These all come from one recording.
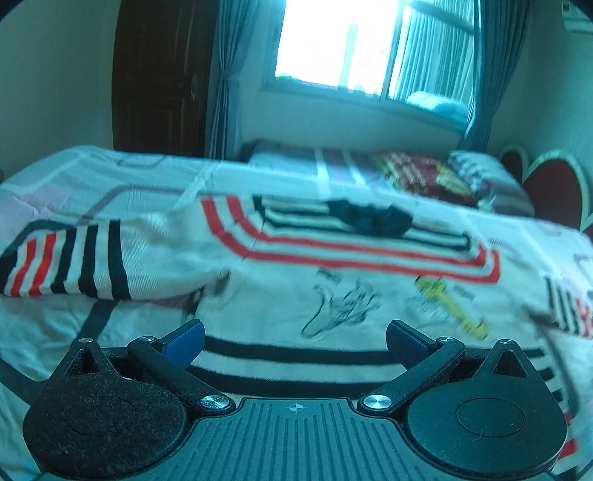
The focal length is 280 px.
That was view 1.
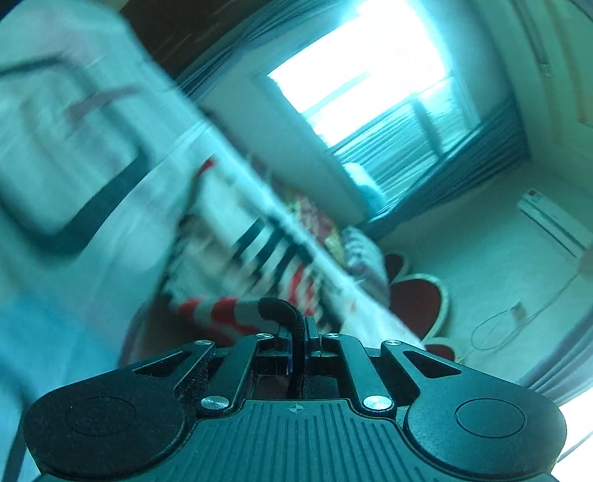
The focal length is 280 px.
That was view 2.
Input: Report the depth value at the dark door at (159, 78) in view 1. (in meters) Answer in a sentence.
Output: The camera's distance to the dark door at (159, 78) in view 1 comes out to 1.45 m.
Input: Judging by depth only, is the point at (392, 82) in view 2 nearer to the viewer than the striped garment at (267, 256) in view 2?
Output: no
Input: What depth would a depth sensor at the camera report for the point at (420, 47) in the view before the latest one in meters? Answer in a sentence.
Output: The point at (420, 47) in the view before the latest one has a depth from the camera of 2.22 m.
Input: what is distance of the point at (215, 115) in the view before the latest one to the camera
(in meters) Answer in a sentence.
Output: Judging by eye, the point at (215, 115) in the view before the latest one is 1.57 m from the camera.
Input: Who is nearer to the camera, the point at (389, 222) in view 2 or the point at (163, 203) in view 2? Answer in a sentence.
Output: Measured from the camera, the closer of the point at (389, 222) in view 2 and the point at (163, 203) in view 2 is the point at (163, 203) in view 2.
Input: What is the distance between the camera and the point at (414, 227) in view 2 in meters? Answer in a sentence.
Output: Seen from the camera, the point at (414, 227) in view 2 lies at a depth of 2.45 m.
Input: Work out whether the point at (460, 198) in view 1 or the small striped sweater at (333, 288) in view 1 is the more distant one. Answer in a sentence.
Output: Ranking the point at (460, 198) in view 1 and the small striped sweater at (333, 288) in view 1 by depth, the farther comes out as the point at (460, 198) in view 1.
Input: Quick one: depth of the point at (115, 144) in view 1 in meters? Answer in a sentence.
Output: The camera sees the point at (115, 144) in view 1 at a depth of 1.68 m.
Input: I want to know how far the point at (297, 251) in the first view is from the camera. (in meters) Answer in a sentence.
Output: From the lens, the point at (297, 251) in the first view is about 0.35 m away.
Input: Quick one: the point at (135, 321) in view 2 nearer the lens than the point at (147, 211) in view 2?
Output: yes
